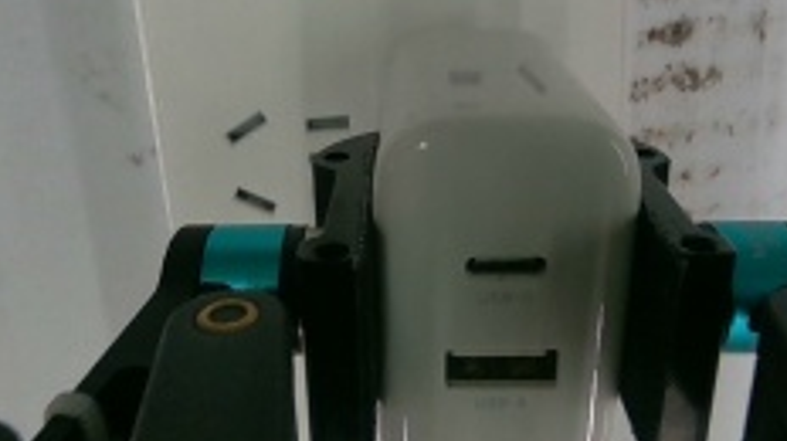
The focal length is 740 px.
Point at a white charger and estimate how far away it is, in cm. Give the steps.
Location: (510, 178)
Endpoints: (385, 259), (629, 259)
Size in the image = 629 - 385 = 244 px
Physical size ~ 2.8 cm
Depth = focal length * physical size / size in the image = 740 * 2.8 / 244 = 8.5 cm
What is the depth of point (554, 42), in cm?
13.2
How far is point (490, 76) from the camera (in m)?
0.09
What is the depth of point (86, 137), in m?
0.16
